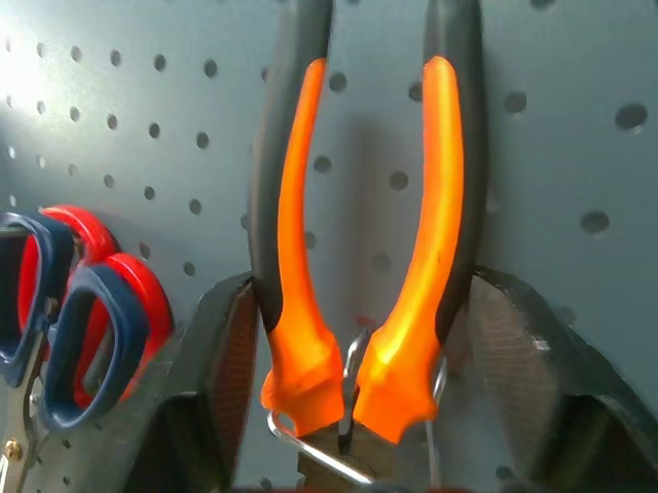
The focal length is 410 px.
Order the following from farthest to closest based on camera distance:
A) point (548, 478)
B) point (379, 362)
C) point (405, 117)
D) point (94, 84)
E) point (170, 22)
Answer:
point (94, 84) → point (170, 22) → point (405, 117) → point (379, 362) → point (548, 478)

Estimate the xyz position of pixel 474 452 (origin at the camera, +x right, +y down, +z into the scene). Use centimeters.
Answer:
(4.3, 6.0, 11.4)

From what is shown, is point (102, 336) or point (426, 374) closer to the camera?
point (426, 374)

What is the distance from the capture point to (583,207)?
0.101 m

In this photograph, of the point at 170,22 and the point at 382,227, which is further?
the point at 170,22

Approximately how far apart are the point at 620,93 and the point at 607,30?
1.6 cm

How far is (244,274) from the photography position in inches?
3.61

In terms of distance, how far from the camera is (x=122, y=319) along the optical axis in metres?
0.146

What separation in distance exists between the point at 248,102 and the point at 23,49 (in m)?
0.141

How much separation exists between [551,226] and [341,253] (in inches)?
2.32

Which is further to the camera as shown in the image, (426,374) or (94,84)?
(94,84)

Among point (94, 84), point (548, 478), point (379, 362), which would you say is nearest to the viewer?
point (548, 478)

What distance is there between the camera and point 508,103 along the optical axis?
0.343 feet

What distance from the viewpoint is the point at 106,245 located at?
170mm

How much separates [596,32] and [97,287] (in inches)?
6.86

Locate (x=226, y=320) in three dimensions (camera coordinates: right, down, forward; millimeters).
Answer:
(-18, 14, 75)

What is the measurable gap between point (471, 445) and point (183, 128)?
0.143 meters

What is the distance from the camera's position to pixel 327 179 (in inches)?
5.01

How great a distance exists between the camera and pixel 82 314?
0.513ft

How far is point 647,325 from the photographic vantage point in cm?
9.8

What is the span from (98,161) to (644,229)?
0.196 metres

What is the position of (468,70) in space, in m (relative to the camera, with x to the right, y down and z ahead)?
(0.030, -0.036, 0.082)

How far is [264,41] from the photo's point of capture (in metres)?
0.131
